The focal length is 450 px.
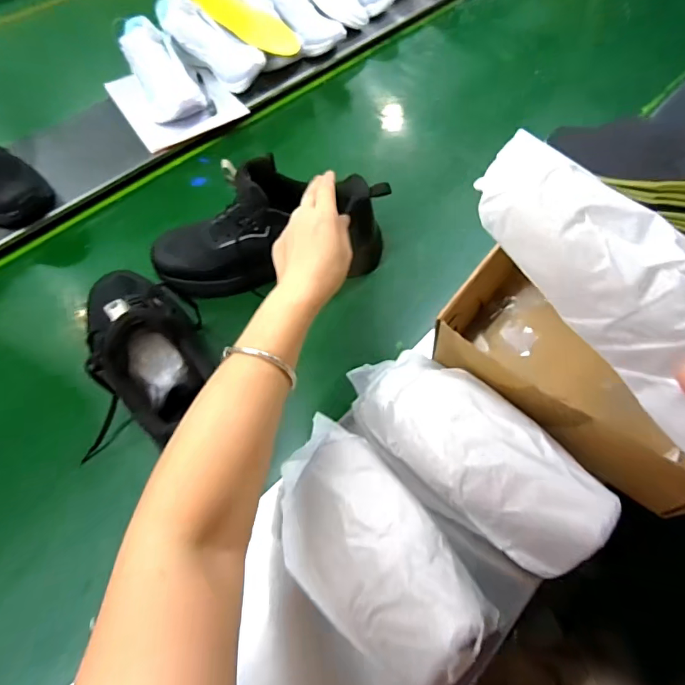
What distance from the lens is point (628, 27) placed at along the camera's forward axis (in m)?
1.035

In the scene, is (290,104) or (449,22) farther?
(449,22)

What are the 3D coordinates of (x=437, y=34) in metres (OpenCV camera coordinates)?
(0.218, -0.708, 0.976)

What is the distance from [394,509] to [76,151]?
2.723 feet

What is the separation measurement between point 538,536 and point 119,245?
0.684m

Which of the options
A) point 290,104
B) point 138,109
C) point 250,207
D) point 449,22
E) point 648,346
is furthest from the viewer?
point 449,22

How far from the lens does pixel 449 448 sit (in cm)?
38.7

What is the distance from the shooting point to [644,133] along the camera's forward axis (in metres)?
0.510

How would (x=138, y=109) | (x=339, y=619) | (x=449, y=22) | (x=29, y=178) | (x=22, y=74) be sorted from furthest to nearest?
(x=22, y=74)
(x=449, y=22)
(x=138, y=109)
(x=29, y=178)
(x=339, y=619)

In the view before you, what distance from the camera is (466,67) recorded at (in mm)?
880

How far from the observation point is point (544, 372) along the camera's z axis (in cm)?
50.4

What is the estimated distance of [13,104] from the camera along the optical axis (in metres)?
1.589

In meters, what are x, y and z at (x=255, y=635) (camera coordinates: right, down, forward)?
(-0.091, 0.308, 0.504)

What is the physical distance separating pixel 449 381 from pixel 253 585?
1.030 feet

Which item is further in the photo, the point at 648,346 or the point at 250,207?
the point at 250,207

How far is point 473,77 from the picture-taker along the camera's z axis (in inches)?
33.64

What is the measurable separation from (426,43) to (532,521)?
101.5 cm

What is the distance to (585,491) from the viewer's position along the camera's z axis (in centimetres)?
34.0

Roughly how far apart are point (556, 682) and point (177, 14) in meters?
1.142

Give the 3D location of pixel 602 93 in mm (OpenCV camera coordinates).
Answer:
(658, -630, 1081)

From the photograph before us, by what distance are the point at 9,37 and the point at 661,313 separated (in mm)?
2101

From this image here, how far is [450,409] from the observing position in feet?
1.327

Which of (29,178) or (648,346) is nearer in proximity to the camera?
(648,346)
